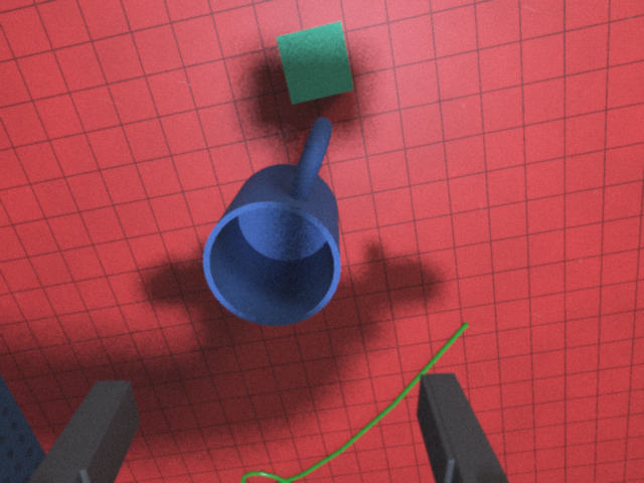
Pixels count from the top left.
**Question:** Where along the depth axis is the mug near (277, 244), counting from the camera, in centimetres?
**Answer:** 29.1 centimetres

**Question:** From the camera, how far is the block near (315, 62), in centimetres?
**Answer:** 22.4 centimetres

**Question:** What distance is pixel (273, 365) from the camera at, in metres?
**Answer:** 0.332 metres

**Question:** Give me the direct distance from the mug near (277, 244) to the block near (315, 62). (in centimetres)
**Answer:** 11.4 centimetres

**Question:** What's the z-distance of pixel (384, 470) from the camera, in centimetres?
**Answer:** 36.9 centimetres

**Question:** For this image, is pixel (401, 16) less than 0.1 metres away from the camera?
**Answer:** no

